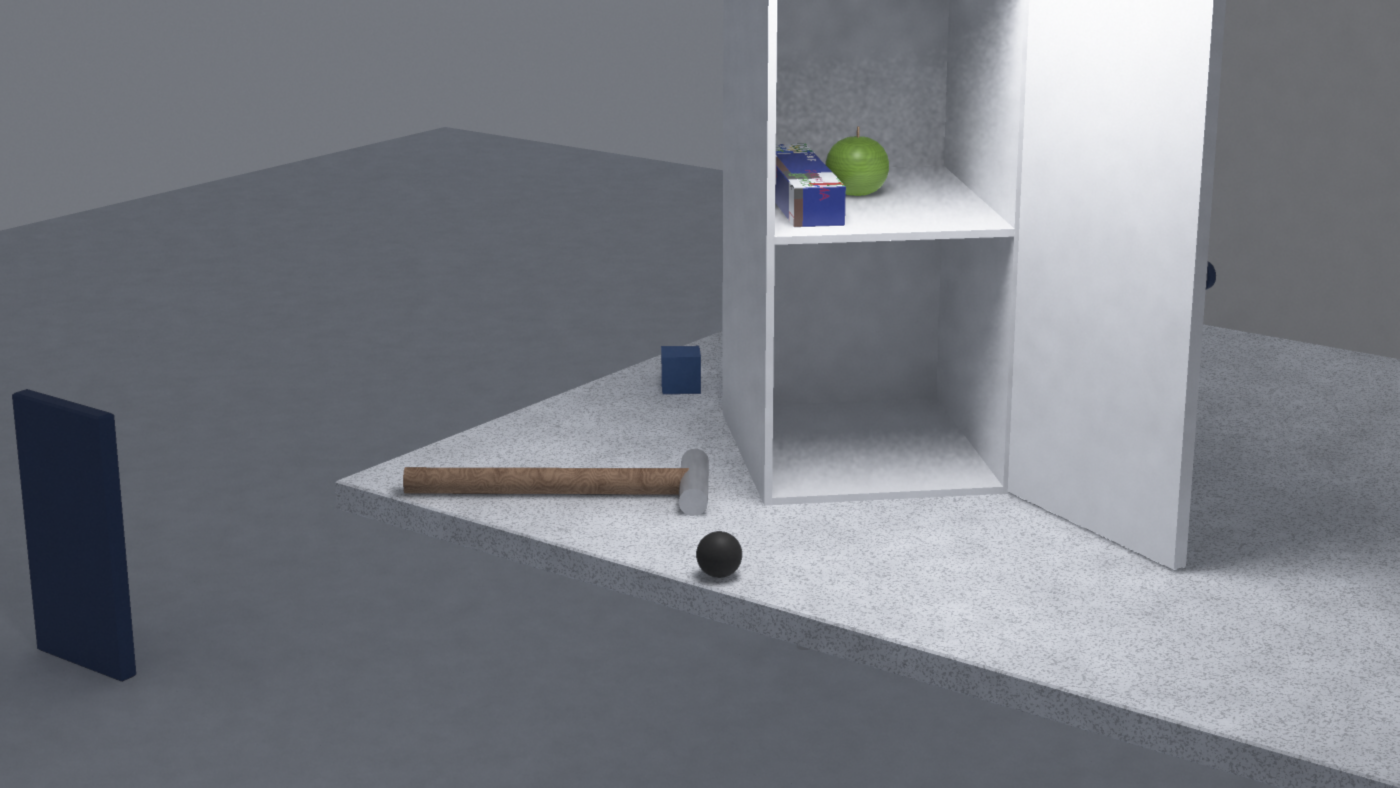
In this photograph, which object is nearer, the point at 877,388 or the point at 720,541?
the point at 720,541

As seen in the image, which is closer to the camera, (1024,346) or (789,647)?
(1024,346)

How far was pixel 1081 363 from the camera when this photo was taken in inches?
78.47

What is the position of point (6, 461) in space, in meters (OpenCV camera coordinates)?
(-1.517, 0.148, 4.929)

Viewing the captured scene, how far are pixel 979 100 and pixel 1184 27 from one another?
0.350 meters

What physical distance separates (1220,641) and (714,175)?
234.43 inches

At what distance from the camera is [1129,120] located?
1889mm

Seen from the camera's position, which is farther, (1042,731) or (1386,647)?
(1042,731)

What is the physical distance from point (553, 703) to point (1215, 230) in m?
2.704

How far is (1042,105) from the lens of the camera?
1.982 meters

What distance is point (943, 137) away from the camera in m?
2.285

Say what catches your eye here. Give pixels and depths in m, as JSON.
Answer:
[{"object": "ball", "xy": [719, 554], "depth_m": 1.902}, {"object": "box", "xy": [807, 188], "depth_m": 2.033}]

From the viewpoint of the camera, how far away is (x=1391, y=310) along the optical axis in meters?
5.316

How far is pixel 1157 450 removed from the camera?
1926mm

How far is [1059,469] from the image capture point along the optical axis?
6.706ft

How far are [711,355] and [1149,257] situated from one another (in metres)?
0.745

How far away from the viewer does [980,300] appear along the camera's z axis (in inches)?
85.42

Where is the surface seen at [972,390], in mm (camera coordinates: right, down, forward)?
(268, -3, 2215)
